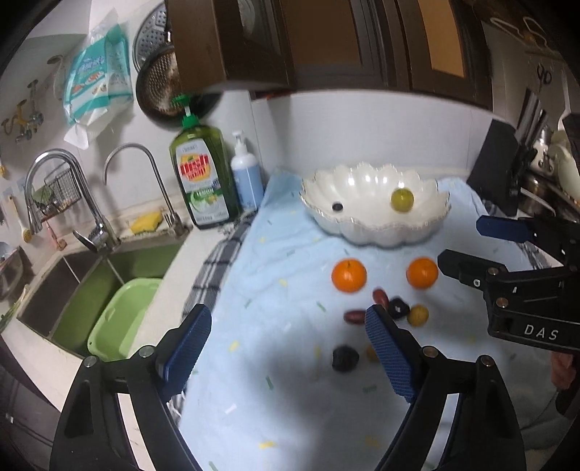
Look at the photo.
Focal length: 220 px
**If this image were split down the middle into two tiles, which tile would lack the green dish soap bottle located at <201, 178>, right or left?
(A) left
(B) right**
B

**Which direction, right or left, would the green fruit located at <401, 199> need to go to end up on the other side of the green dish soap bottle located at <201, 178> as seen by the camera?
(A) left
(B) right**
A

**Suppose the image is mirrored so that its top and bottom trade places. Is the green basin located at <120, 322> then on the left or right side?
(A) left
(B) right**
A

